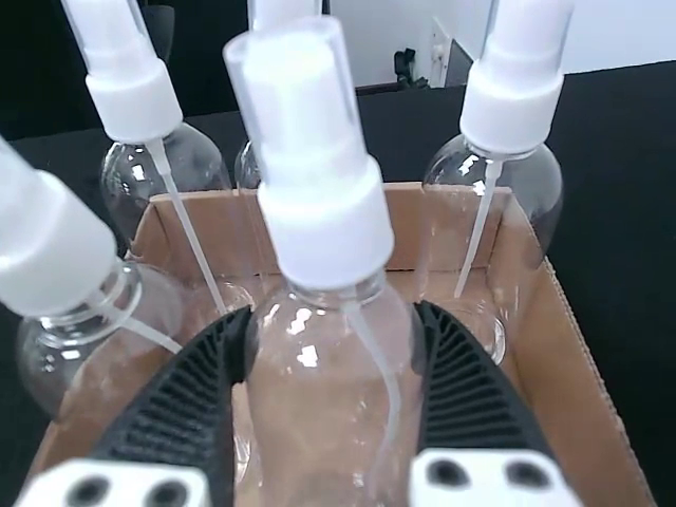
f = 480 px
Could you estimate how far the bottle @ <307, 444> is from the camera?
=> Its depth is about 4.5 inches.
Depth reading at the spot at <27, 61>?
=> Somewhere near 24.0 inches.
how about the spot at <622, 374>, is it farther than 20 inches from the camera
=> Nope
